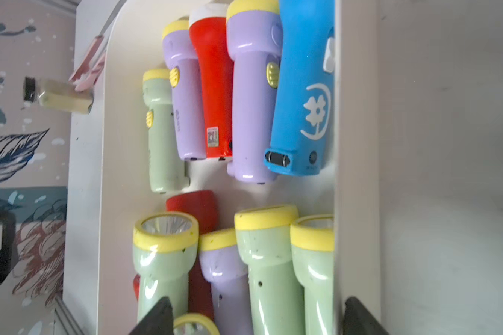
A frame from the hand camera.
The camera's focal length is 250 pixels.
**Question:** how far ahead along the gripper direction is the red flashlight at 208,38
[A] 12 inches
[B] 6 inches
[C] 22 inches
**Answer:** [B] 6 inches

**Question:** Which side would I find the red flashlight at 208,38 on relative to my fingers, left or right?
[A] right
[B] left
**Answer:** [B] left

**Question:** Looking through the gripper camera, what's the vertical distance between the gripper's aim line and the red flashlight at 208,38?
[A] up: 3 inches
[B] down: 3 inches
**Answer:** [A] up: 3 inches

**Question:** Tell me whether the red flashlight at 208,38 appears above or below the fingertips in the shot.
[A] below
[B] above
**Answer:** [B] above

